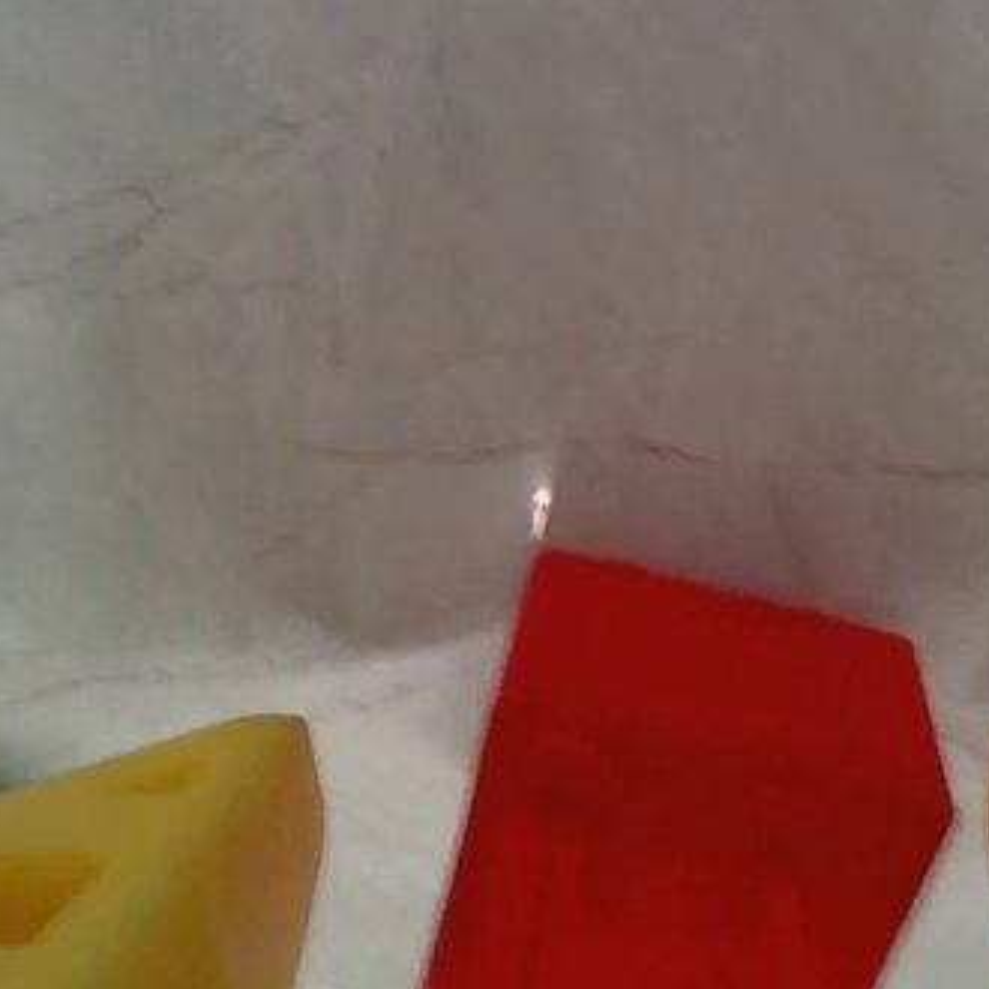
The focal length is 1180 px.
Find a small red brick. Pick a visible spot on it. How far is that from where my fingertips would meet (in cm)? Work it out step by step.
Where the fingertips would meet: at (652, 772), depth ~ 9.3 cm
Small red brick: at (693, 774), depth ~ 7.8 cm
Ahead = object depth - fingertip depth = 7.8 - 9.3 = -1.5 cm
Right of the fingertips ~ 0.3 cm
Down from the fingertips ~ -0.5 cm
Distance = sqrt(ahead**2 + right**2 + down**2) = sqrt((-1.5)**2 + 0.3**2 + (-0.5)**2) = 1.6 cm
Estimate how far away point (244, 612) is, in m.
0.104
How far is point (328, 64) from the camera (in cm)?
8.6
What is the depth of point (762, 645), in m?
0.091
